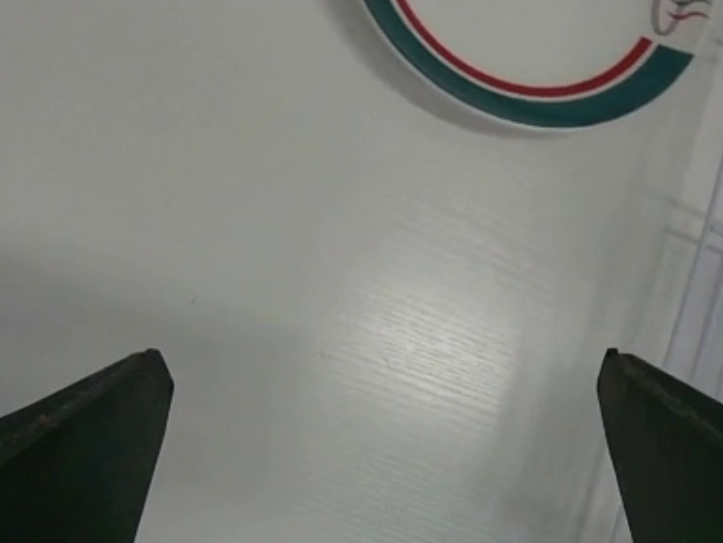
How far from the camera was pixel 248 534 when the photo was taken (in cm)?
31.8

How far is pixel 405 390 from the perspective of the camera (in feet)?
1.09

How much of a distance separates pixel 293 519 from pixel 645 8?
0.30 meters

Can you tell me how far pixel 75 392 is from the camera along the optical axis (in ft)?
0.40

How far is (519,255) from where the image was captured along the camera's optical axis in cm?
35.0

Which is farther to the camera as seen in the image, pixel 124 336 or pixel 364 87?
pixel 364 87

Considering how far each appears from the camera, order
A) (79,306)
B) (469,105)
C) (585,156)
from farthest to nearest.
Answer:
(585,156)
(469,105)
(79,306)

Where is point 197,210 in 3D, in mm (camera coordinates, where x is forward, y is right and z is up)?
(322, -70, 26)

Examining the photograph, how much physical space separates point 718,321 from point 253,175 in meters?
0.25

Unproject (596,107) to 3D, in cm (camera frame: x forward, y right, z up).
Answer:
(35.2, 11.5, 8.0)

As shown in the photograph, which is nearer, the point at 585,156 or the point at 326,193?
the point at 326,193

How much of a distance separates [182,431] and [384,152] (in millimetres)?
152

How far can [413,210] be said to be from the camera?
1.116 ft

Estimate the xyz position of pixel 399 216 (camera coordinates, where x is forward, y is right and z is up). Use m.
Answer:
(0.339, 0.018, 0.025)

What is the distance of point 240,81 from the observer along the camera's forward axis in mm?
329

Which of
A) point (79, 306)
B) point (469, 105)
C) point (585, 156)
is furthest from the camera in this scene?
point (585, 156)

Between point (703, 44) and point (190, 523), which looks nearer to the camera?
point (190, 523)

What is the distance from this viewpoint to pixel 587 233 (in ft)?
1.18

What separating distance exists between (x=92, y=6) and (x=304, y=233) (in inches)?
5.14

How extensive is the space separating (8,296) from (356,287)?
14.3cm

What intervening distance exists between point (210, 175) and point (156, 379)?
185 millimetres

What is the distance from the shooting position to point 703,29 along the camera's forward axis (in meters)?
0.36

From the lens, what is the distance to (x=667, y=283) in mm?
366
